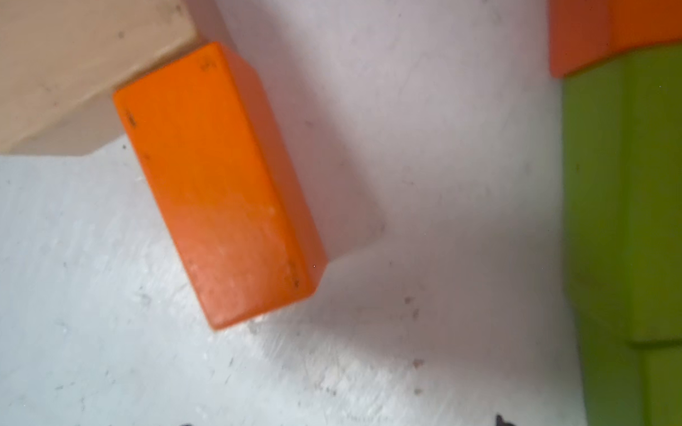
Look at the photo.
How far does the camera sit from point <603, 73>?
It's about 8.6 cm away.
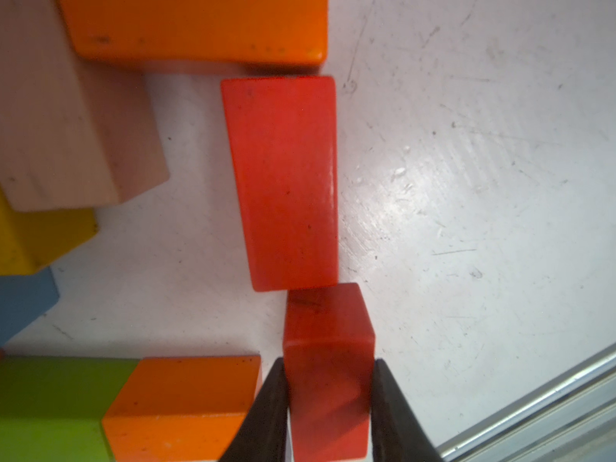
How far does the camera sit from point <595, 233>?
It's about 11.6 cm away.
